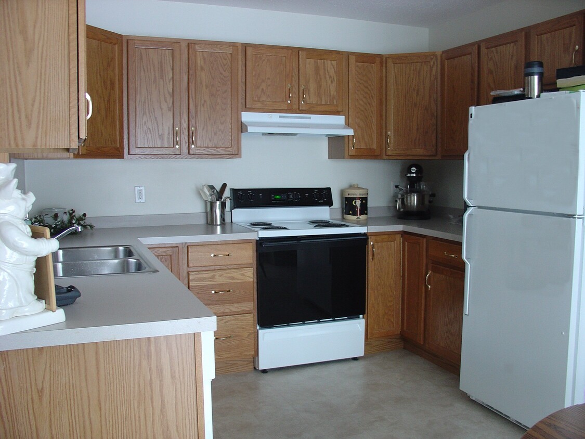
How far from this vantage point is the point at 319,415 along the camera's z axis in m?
2.88

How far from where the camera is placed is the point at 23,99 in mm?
1234

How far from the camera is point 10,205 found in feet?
4.25

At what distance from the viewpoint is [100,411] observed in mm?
1443

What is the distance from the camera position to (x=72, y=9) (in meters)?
1.25

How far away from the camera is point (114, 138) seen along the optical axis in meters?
3.30

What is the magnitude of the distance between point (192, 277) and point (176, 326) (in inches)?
74.4

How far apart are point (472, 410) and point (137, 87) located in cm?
272

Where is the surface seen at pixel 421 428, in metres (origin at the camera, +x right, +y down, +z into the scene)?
(0.65, 1.06, 2.72)

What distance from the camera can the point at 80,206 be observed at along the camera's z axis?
3570mm

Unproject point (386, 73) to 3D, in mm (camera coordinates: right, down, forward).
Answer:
(683, -1064, 3930)

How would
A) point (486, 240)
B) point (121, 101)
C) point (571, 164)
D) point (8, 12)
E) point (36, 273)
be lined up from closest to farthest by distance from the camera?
point (8, 12) → point (36, 273) → point (571, 164) → point (486, 240) → point (121, 101)

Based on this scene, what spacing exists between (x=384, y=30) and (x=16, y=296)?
3.70 metres

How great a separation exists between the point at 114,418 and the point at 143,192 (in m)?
2.44

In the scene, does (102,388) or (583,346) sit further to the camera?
(583,346)

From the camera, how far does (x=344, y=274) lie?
11.9ft

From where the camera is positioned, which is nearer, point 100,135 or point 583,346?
point 583,346

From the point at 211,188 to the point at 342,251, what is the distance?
1.01 m

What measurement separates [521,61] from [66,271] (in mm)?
2765

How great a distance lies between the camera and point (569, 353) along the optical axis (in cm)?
234

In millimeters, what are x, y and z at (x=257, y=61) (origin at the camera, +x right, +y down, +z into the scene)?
(-235, -1067, 3629)

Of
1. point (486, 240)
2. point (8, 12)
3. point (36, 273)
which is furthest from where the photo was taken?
point (486, 240)

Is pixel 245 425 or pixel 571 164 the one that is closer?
pixel 571 164
